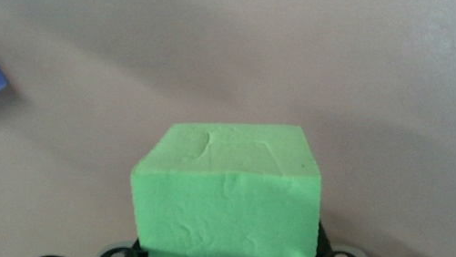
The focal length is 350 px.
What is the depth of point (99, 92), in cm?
32.5
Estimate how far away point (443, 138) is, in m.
0.291
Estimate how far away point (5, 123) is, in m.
0.355
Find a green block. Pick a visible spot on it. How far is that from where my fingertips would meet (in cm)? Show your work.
Where the fingertips would meet: at (238, 235), depth ≈ 16.4 cm
Green block: at (226, 194), depth ≈ 10.9 cm
Ahead = object depth - fingertip depth = 10.9 - 16.4 = -5.5 cm
Right of the fingertips ≈ 0.0 cm
Down from the fingertips ≈ -3.4 cm
Total distance = √(ahead² + right² + down²) = √((-5.5)² + 0.0² + (-3.4)²) = 6.5 cm
